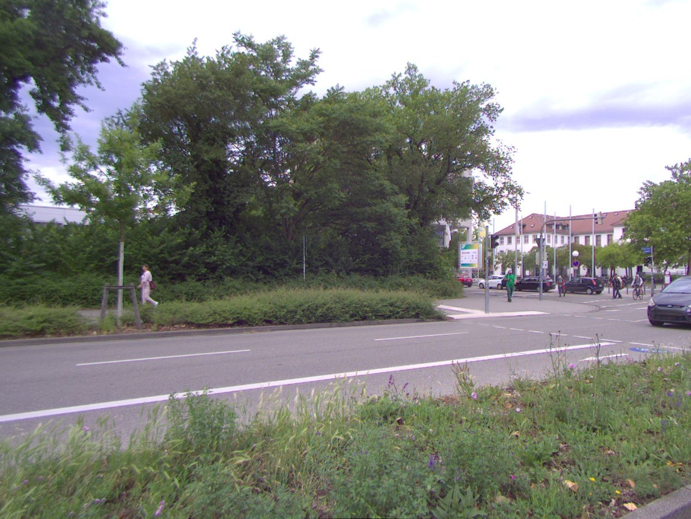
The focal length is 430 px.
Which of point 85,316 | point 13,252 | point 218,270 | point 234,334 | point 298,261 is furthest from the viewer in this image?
point 298,261

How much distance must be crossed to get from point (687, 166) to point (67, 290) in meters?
47.8

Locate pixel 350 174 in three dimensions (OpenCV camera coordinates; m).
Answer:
(0.32, -5.43, 28.51)

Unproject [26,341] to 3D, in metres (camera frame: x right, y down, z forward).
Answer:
(-6.96, 1.71, 9.63)

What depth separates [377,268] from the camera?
23054 mm

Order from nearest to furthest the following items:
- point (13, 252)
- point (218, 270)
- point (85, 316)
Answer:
point (85, 316) < point (13, 252) < point (218, 270)

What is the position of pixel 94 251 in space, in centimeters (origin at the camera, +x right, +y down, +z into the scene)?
(-975, -29, 1707)

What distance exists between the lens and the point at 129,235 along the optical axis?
18392mm

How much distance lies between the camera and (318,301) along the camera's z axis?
1298 centimetres

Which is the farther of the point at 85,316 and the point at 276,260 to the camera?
the point at 276,260

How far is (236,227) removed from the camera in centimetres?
2182

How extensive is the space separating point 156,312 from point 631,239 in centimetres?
4340

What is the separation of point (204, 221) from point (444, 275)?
14865 millimetres

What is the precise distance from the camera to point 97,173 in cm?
1124

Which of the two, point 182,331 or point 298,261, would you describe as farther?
point 298,261

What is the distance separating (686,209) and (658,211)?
146 inches

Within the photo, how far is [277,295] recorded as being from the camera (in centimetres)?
1304

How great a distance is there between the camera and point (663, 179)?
39.6 meters

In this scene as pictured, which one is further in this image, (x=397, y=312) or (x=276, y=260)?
(x=276, y=260)

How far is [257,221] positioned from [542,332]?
19766mm

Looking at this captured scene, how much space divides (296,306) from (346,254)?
1027 cm

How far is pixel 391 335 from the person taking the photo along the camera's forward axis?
10.4 meters

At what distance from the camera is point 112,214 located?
34.7ft
